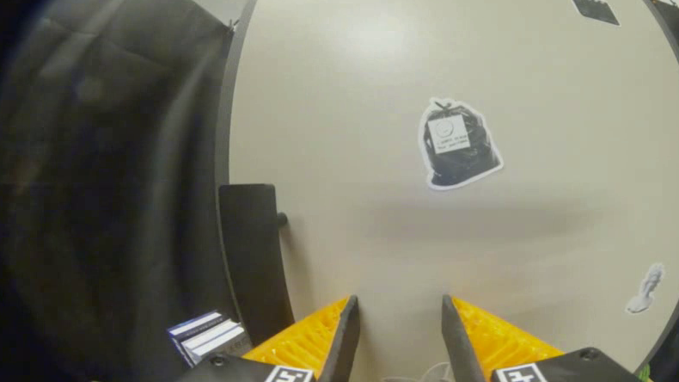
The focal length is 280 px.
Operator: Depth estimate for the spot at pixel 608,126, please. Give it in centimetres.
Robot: 12.1 cm.
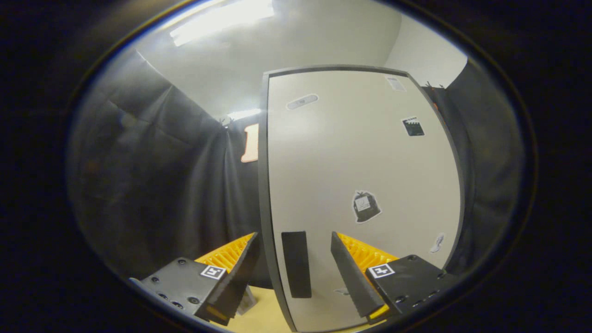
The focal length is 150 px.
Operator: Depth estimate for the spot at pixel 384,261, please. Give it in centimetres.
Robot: 7.6 cm.
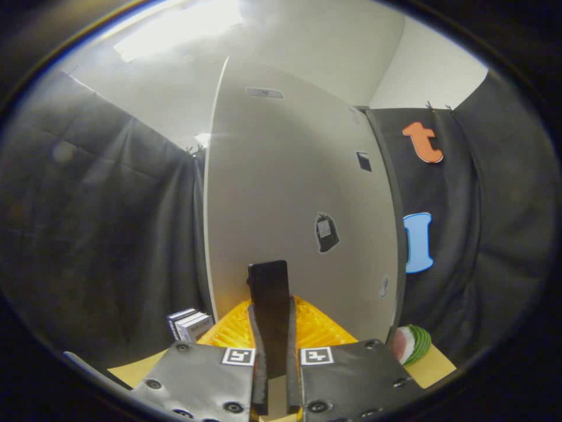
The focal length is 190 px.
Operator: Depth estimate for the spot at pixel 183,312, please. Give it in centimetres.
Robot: 58.8 cm.
